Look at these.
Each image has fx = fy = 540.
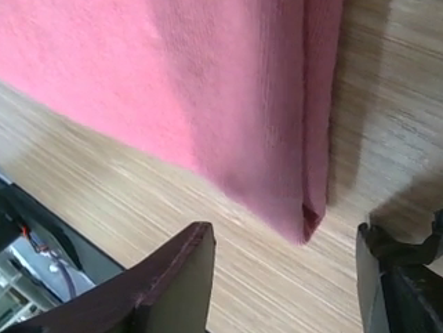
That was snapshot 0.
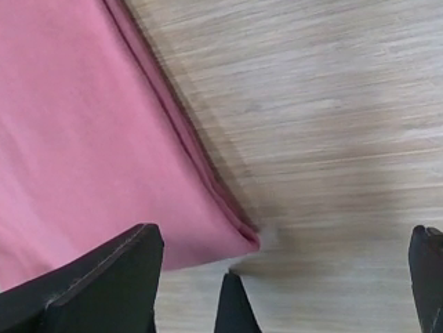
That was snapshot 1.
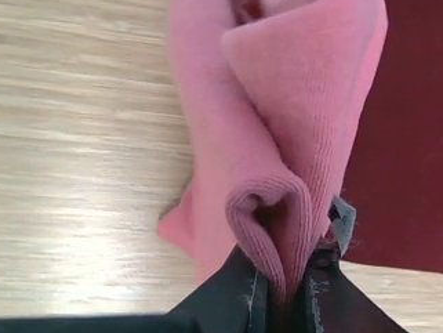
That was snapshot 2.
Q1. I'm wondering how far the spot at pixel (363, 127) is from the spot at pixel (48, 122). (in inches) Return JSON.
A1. {"value_in": 7.3}

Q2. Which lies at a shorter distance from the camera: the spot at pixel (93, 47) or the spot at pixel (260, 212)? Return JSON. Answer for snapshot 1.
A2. {"value": "spot at pixel (93, 47)"}

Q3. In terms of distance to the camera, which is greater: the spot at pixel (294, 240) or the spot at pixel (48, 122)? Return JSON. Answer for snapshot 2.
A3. {"value": "spot at pixel (48, 122)"}

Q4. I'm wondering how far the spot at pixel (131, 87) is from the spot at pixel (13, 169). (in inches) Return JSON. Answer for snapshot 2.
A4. {"value_in": 3.2}

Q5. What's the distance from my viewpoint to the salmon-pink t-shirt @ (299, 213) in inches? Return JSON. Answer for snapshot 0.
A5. {"value_in": 5.6}

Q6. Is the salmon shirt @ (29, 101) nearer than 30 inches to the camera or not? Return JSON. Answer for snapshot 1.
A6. {"value": true}

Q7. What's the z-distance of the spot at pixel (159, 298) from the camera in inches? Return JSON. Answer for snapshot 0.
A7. {"value_in": 3.6}

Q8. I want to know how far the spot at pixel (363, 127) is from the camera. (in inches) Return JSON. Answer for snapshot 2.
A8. {"value_in": 12.6}

